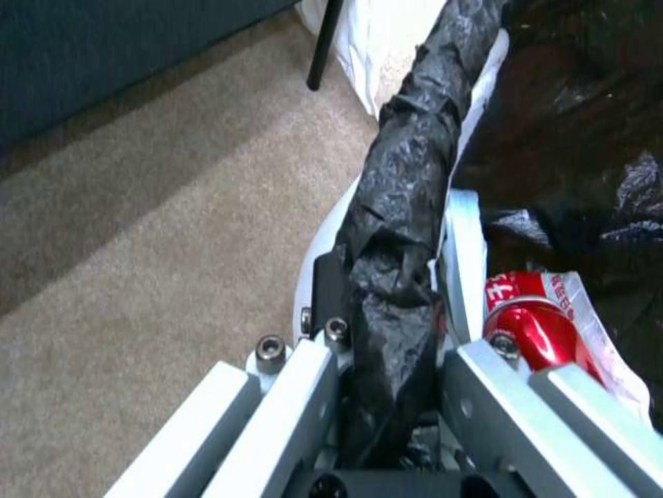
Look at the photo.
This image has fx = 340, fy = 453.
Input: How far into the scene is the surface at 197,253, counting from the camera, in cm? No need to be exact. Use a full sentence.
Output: The camera is separated from the surface at 197,253 by 47 centimeters.
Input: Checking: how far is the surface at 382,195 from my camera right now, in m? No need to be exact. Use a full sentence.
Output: In this image, the depth of the surface at 382,195 is roughly 0.11 meters.
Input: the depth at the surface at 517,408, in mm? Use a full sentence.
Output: Measured from the camera, the surface at 517,408 is 69 millimeters away.
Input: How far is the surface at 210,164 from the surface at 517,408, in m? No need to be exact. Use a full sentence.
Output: The surface at 517,408 lies at a distance from the surface at 210,164 of about 0.53 meters.
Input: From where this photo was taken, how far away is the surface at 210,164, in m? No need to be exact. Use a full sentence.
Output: From the lens, the surface at 210,164 is about 0.53 meters away.
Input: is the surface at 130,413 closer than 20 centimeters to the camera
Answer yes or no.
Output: no
